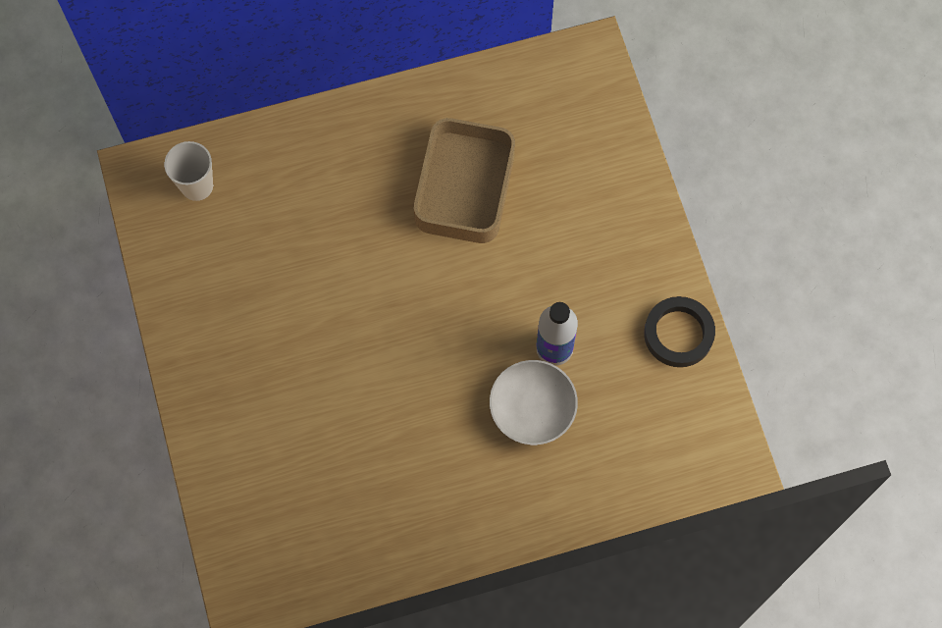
Tell me the distance between the camera and the bowl near (533, 402).
a. 4.98 m b. 2.61 m
Answer: b
In terms of distance to the camera, which is greater: the bottle near (556, 334) or point (806, 615)?
a. the bottle near (556, 334) b. point (806, 615)
Answer: b
Point (457, 101) closer than 4 m to the lens?
a. Yes b. No
Answer: a
Is the cup near (190, 170) more distant from the camera than 7 m?
a. No b. Yes
Answer: a
